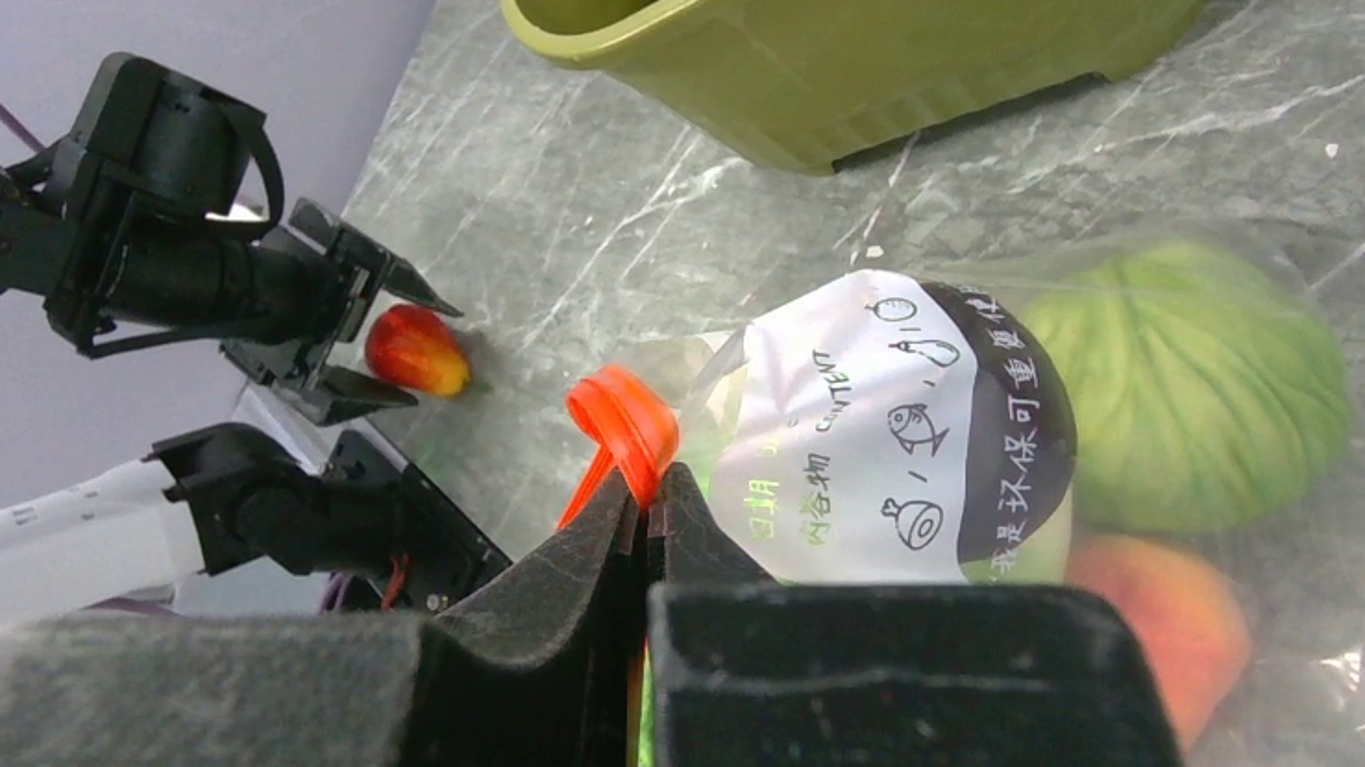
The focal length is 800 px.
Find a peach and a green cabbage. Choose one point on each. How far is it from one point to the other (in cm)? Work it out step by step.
Peach: at (1162, 584), depth ≈ 24.6 cm
Green cabbage: at (1195, 353), depth ≈ 24.6 cm
Gap across the image ≈ 7.2 cm
Depth gap = 24.6 - 24.6 = 0.0 cm
Distance = sqrt(gap across the image^2 + depth gap^2) = sqrt(7.2^2 + 0.0^2) = 7.2 cm
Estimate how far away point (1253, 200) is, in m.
0.303
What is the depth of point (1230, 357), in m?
0.245
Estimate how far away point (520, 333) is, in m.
0.539
